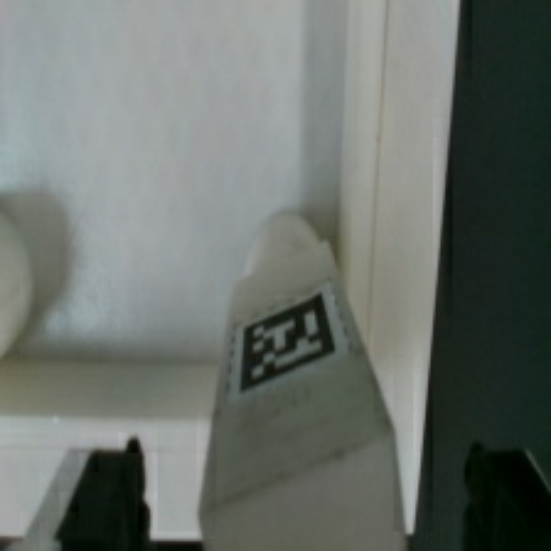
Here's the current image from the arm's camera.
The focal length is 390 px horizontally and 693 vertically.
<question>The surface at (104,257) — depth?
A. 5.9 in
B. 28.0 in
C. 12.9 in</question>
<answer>A.</answer>
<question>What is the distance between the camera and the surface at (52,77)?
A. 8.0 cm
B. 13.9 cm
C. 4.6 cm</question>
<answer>B.</answer>
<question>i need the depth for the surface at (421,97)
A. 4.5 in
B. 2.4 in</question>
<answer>A.</answer>
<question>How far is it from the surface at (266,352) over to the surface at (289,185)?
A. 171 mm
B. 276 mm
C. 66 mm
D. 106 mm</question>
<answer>C.</answer>
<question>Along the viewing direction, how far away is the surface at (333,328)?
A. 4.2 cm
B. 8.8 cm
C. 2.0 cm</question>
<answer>B.</answer>
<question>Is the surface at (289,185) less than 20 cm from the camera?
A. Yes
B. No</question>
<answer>A.</answer>
